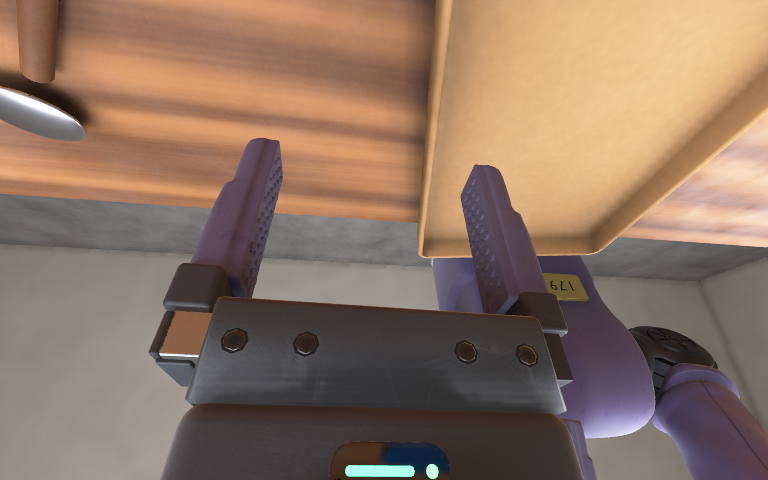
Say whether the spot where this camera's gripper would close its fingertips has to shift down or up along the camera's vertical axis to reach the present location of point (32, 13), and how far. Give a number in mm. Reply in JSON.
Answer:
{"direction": "up", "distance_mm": 62}

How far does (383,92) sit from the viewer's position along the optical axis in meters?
0.182

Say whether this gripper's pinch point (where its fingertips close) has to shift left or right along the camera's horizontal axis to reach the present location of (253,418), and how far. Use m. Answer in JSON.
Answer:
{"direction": "left", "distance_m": 0.019}

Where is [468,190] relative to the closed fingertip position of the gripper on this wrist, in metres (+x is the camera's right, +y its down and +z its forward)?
(0.034, 0.008, -0.001)

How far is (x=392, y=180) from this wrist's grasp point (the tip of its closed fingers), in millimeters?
124

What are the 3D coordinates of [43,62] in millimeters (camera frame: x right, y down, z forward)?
(-153, -79, 154)

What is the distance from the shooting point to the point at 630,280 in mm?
2672

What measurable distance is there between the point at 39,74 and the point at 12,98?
0.024 meters

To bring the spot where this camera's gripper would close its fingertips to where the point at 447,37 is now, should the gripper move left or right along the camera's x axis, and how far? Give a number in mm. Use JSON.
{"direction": "right", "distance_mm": 26}

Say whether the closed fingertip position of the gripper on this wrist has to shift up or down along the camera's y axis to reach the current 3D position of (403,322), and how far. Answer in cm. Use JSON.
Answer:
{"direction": "down", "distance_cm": 4.3}

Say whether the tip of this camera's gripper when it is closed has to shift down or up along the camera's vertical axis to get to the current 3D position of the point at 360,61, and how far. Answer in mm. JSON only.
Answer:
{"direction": "up", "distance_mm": 60}

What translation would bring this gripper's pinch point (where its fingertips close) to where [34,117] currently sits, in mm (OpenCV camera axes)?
(-176, -37, 49)

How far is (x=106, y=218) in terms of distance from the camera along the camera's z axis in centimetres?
186.7

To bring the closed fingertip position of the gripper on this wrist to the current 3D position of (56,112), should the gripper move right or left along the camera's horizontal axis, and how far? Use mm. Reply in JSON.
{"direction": "left", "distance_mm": 165}

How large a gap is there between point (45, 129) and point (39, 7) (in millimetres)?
76

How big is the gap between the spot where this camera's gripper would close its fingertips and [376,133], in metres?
0.089

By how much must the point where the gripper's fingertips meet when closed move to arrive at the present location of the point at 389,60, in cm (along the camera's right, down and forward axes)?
(0.5, -6.0, 3.8)

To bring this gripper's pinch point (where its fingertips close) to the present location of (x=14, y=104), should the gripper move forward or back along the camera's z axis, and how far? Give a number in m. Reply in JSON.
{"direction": "forward", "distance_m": 0.042}

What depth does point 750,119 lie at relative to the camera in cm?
16.8
